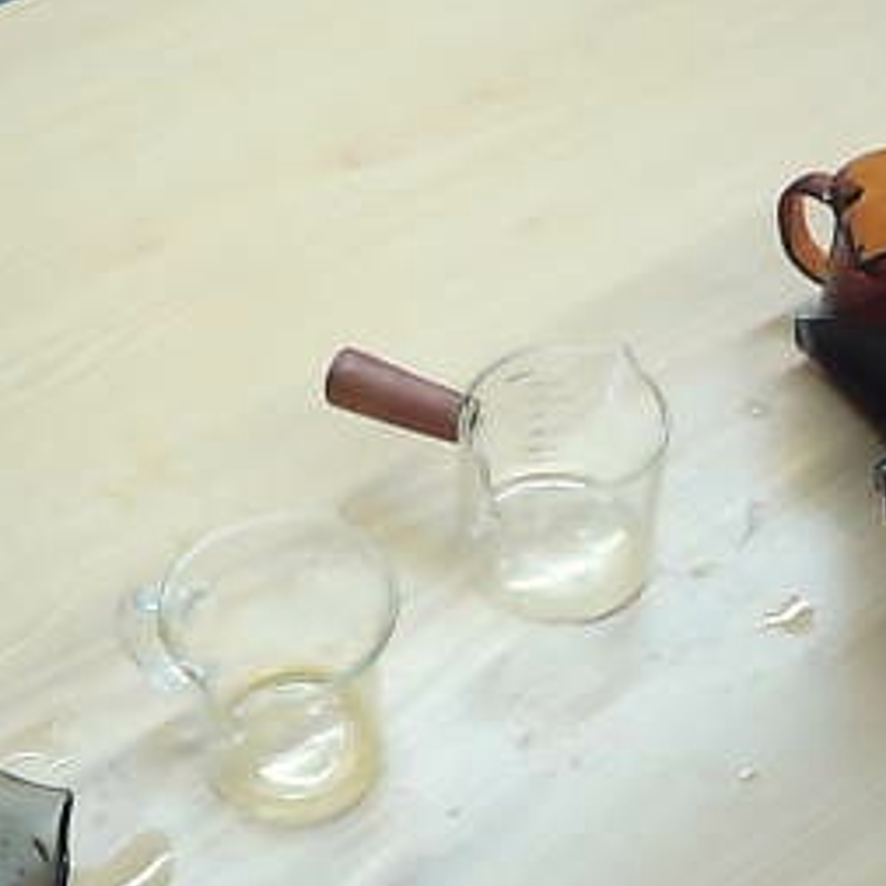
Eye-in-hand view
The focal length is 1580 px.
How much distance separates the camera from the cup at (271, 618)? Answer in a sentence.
Measured from the camera, the cup at (271, 618) is 0.473 m away.
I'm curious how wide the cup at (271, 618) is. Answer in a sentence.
The width of the cup at (271, 618) is 0.068 m.
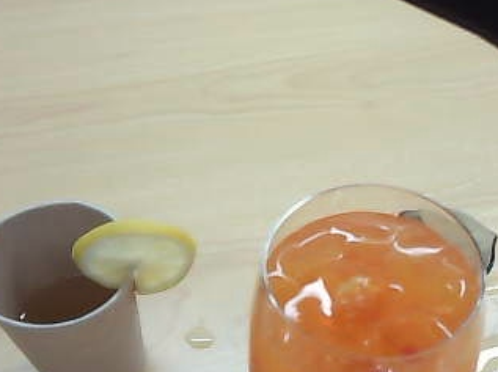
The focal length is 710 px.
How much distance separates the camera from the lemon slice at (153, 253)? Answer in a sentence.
Measured from the camera, the lemon slice at (153, 253) is 0.326 m away.
